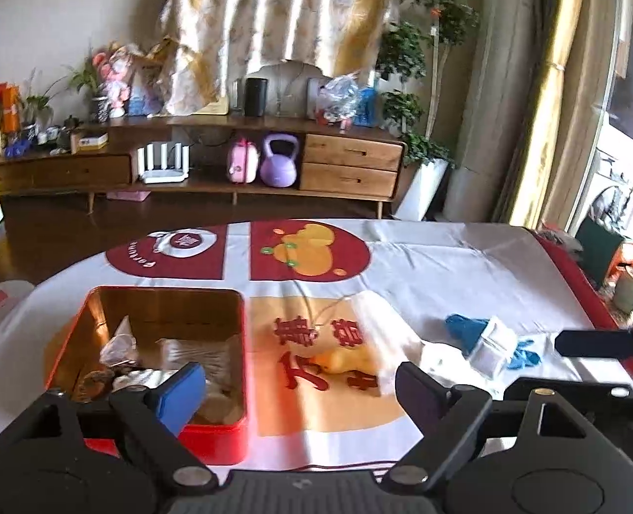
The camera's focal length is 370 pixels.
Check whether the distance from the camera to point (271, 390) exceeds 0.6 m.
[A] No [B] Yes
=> A
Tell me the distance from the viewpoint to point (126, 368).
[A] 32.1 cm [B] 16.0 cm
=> A
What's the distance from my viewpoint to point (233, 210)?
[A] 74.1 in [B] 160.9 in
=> A
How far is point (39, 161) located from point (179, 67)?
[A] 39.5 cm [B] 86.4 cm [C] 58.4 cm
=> B
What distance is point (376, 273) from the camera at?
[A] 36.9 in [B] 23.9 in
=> B
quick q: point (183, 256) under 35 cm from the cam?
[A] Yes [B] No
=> B
